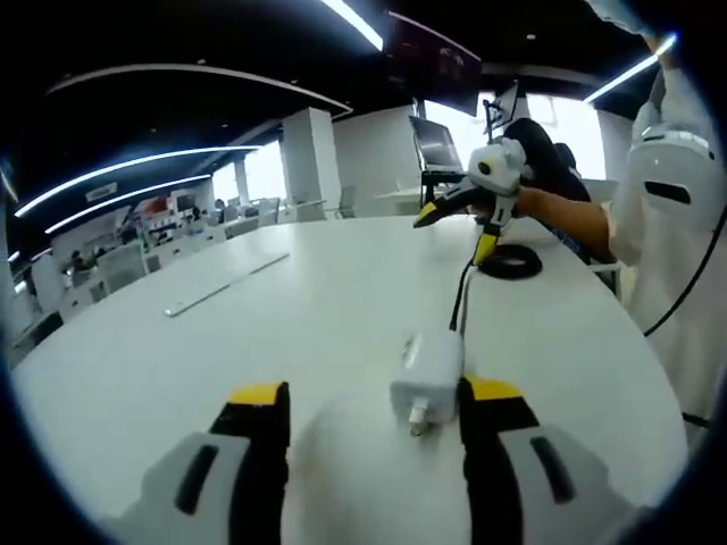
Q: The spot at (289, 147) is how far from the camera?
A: 403.1 centimetres.
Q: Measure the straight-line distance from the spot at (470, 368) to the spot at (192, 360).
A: 25.1 centimetres.
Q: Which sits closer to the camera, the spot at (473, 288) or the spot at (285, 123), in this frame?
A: The spot at (473, 288).
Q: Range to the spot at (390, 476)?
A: 8.5 centimetres.
